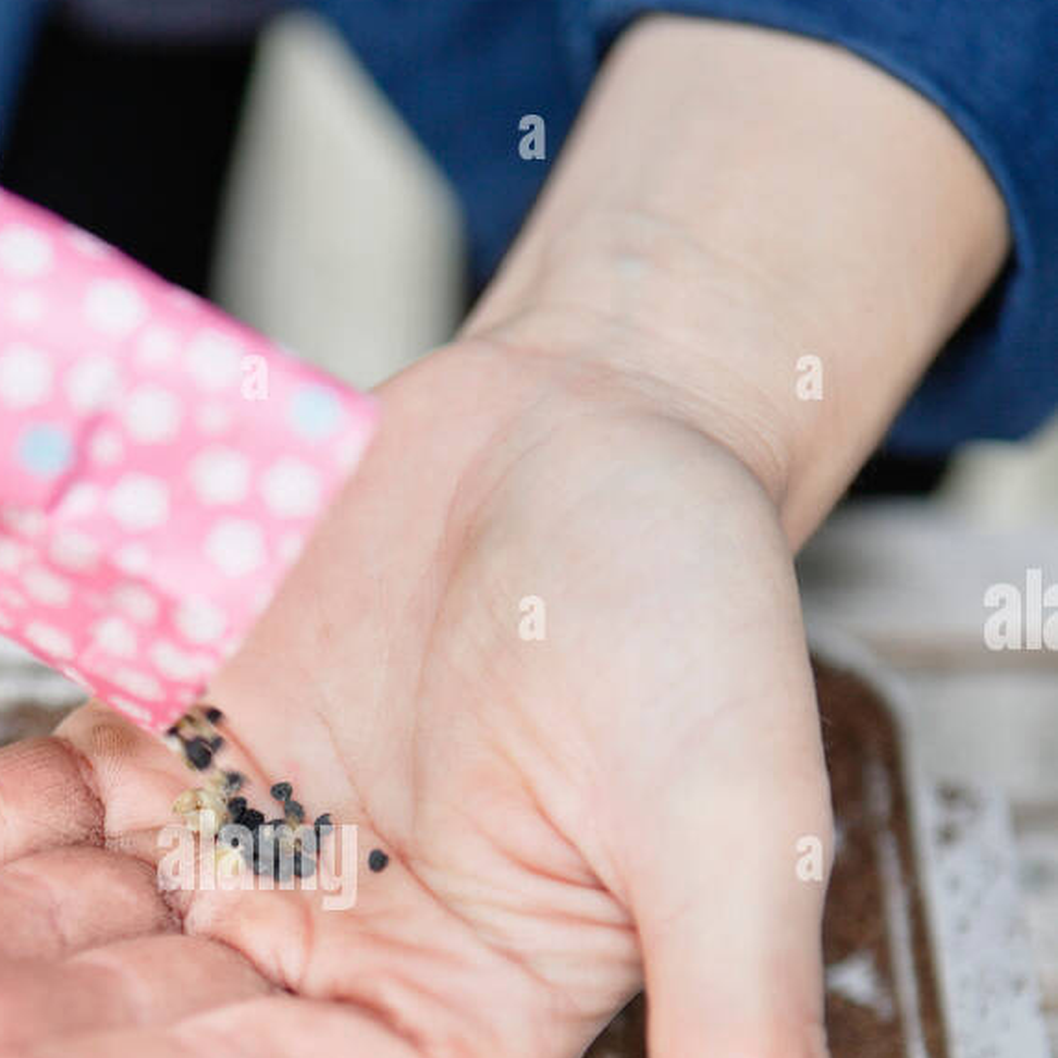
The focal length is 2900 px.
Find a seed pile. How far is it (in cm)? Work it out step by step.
Pixel: (241, 814)
Edge pixels: (167, 737), (378, 873)
Apparent size = sqrt((378 - 167)**2 + (873 - 737)**2) = 251 px
True size ~ 2.8 cm
Depth = focal length * true size / apparent size = 2900 * 2.8 / 251 = 32.4 cm
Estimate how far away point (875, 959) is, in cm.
37.4
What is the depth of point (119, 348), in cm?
28.9
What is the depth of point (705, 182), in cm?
34.2
